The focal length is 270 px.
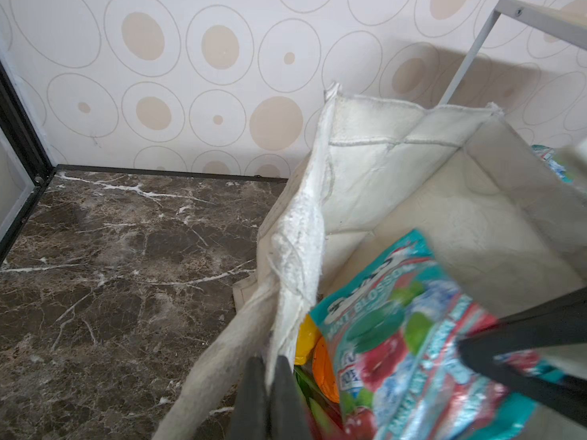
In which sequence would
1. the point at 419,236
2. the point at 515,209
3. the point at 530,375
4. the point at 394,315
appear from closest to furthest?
1. the point at 530,375
2. the point at 394,315
3. the point at 515,209
4. the point at 419,236

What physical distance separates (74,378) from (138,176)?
319 mm

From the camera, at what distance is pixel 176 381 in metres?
0.29

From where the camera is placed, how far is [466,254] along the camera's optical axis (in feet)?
0.78

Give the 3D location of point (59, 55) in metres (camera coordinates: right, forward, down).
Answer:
(-0.348, 0.361, -0.228)

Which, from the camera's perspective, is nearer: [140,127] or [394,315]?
[394,315]

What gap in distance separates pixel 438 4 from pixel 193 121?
1.412 ft

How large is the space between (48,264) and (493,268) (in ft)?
1.65

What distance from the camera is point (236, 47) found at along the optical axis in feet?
1.35

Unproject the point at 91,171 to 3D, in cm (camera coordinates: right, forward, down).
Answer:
(-37.6, 45.7, -8.5)

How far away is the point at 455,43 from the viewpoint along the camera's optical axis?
0.48 meters

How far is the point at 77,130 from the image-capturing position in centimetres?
43.8

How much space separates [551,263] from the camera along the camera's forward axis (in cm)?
20.5

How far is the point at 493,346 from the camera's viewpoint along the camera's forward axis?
0.503 feet

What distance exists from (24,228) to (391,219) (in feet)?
1.65

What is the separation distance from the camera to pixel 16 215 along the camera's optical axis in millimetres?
411

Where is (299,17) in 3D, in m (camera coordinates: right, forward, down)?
(0.006, 0.403, -0.283)

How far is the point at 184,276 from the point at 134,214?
142 millimetres

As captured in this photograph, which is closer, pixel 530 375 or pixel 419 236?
pixel 530 375

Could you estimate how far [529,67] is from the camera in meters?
0.54

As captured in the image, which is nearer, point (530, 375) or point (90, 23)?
point (530, 375)

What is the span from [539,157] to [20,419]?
495mm

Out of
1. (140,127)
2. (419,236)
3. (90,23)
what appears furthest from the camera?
(140,127)
